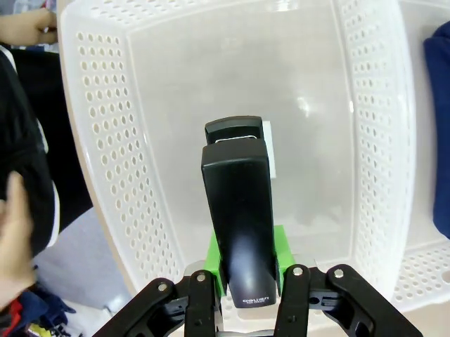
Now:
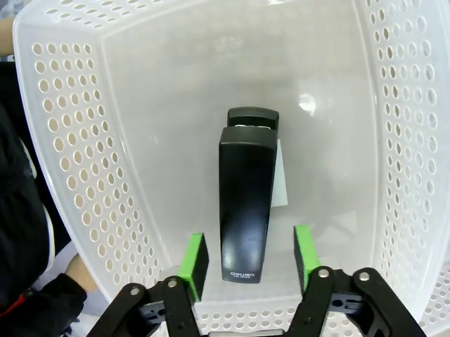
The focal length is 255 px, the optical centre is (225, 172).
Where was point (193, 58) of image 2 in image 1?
[202, 54]
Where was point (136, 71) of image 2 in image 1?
[155, 62]
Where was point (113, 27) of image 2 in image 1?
[138, 25]
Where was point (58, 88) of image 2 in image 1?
[95, 71]
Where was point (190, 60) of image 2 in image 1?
[201, 55]
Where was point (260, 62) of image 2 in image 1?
[256, 59]
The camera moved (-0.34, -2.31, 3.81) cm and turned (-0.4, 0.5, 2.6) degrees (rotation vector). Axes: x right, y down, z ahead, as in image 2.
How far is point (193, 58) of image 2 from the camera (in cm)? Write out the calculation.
In image 1: (202, 54)
Lens distortion: too large to triangulate
Depth ≈ 15.6 cm
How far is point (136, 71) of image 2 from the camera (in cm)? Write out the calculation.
In image 1: (155, 62)
Lens distortion: too large to triangulate
Depth ≈ 16.3 cm
